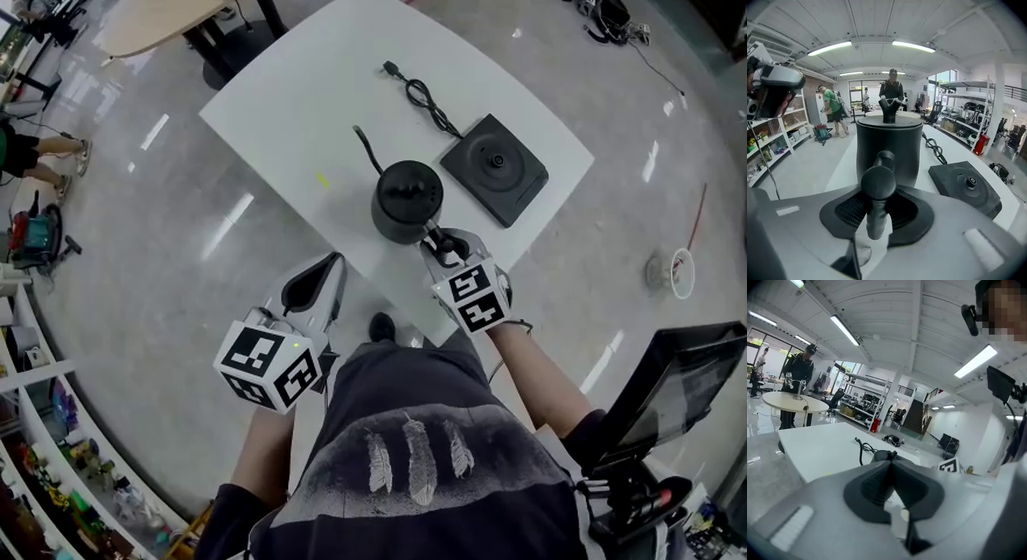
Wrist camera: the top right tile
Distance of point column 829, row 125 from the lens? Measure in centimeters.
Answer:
349.9
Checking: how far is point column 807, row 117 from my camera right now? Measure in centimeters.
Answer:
249.9
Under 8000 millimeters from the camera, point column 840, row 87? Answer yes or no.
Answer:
Yes.
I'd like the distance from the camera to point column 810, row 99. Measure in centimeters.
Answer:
226.2
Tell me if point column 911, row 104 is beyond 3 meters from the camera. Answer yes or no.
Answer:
Yes.
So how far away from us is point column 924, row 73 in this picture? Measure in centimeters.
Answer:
376.4
